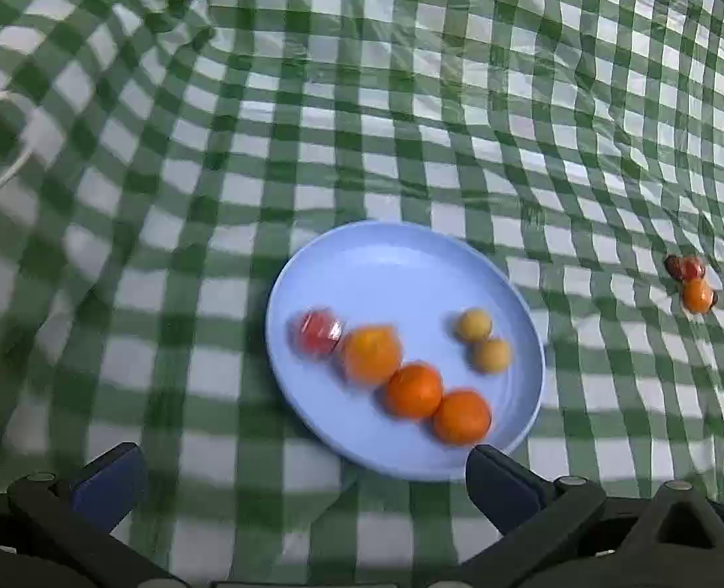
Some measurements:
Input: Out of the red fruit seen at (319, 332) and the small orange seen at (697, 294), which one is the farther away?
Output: small orange
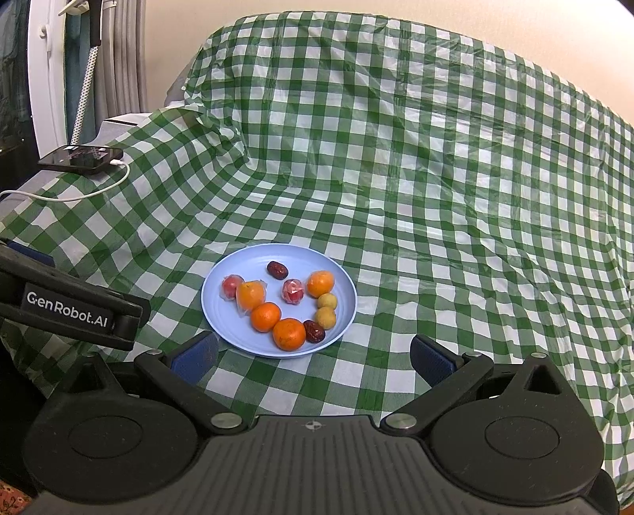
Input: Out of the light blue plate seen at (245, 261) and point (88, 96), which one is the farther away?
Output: point (88, 96)
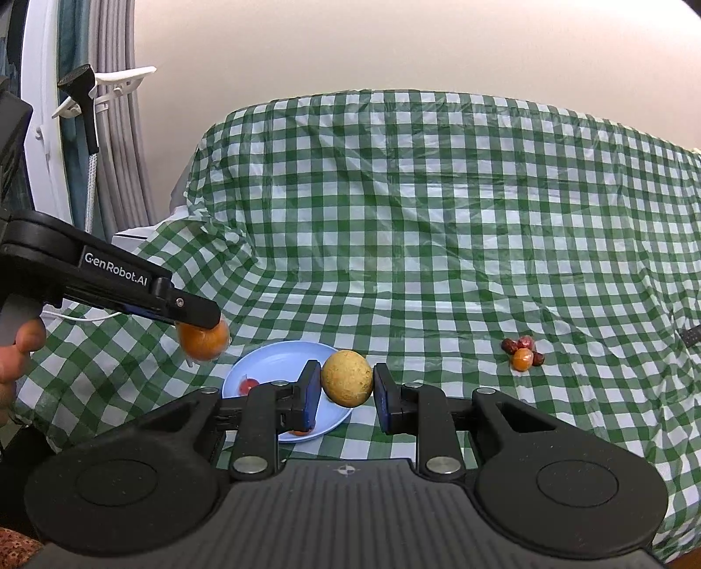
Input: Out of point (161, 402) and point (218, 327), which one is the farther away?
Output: point (161, 402)
